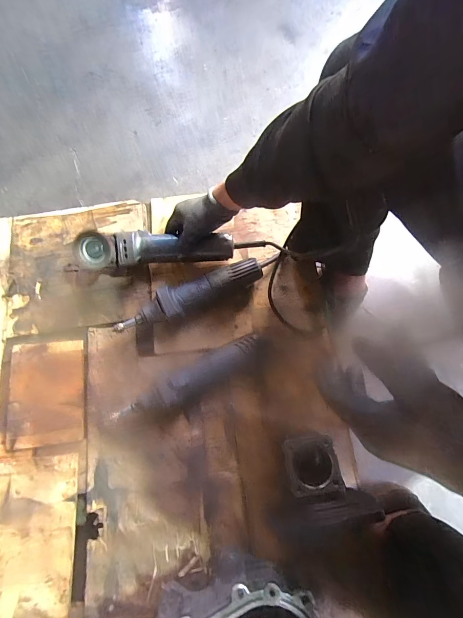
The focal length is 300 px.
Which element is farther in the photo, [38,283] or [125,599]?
[38,283]

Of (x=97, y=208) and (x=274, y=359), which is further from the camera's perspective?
(x=97, y=208)

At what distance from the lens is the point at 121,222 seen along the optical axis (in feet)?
2.151

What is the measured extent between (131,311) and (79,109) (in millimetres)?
726

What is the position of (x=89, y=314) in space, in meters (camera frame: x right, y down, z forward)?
(-0.279, 0.012, 0.595)

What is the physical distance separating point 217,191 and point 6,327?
1.578 feet

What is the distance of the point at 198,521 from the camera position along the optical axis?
1.615 feet

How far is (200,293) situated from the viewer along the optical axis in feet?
1.810

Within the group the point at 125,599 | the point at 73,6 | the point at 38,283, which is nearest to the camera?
the point at 125,599

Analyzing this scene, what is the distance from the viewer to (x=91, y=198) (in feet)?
2.657

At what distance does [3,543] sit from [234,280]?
567mm

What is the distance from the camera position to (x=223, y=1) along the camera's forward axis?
1038 millimetres

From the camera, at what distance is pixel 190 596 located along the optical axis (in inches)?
17.34

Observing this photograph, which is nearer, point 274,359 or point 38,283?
point 274,359

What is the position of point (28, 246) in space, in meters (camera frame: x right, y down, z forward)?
(-0.426, -0.131, 0.636)

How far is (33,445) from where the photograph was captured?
1.735 ft

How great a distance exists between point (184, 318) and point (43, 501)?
0.378 meters

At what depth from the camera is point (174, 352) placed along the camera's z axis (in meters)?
0.573

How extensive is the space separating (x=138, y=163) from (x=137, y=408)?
2.232 feet

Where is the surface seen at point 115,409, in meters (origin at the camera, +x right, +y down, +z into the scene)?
(-0.207, 0.180, 0.540)

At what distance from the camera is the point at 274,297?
553 mm

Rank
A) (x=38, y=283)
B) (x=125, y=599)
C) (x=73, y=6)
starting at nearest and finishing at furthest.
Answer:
(x=125, y=599)
(x=38, y=283)
(x=73, y=6)

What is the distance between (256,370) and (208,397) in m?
0.101
